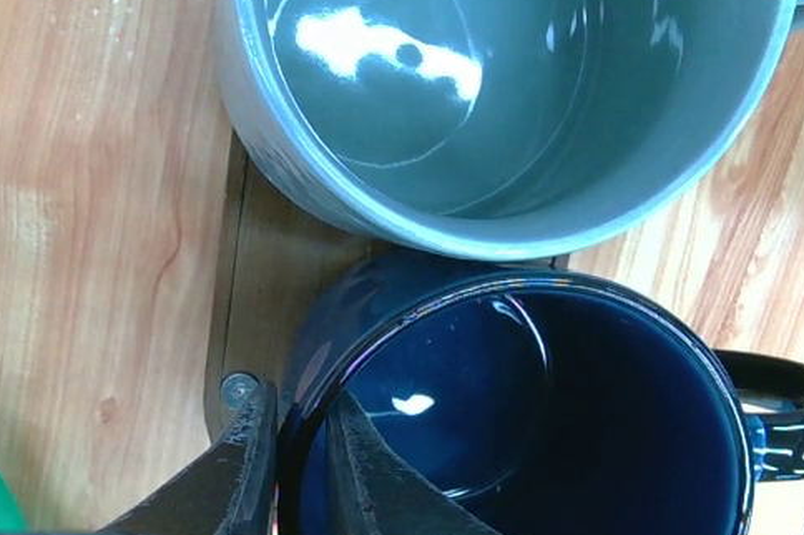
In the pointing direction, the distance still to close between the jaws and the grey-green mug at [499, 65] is 4.1 in.
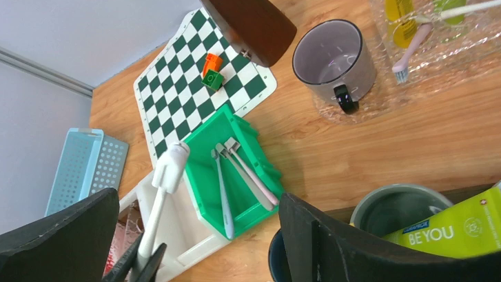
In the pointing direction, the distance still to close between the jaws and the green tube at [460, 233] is 0.7 in.
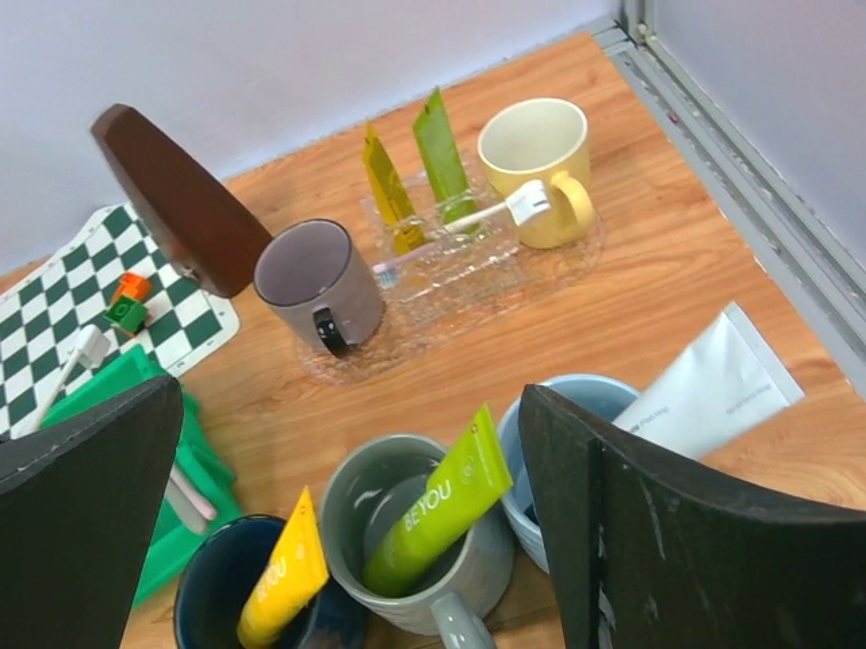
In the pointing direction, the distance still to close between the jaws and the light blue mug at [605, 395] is 3.4 in.
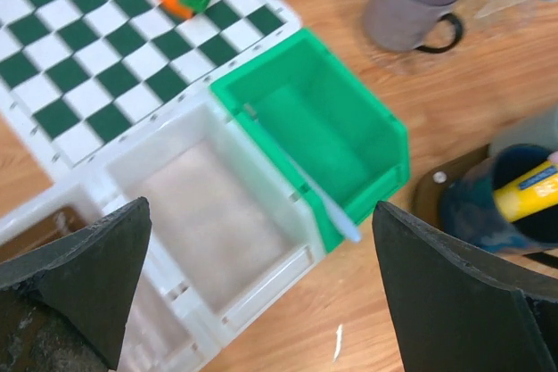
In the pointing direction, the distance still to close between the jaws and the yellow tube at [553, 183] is 4.1 in.
